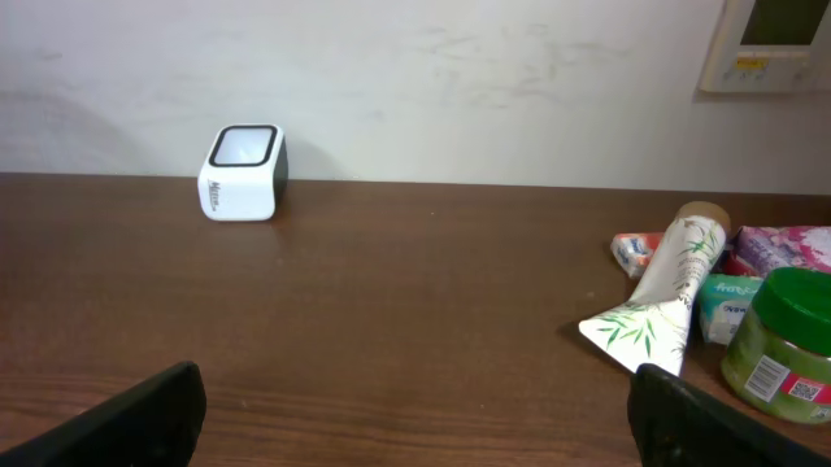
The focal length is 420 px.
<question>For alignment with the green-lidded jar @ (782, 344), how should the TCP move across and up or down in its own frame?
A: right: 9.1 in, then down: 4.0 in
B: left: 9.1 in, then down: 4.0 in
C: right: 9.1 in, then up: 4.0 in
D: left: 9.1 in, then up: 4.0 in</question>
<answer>A</answer>
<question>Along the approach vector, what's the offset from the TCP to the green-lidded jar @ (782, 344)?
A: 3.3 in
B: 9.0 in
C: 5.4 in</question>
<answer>C</answer>
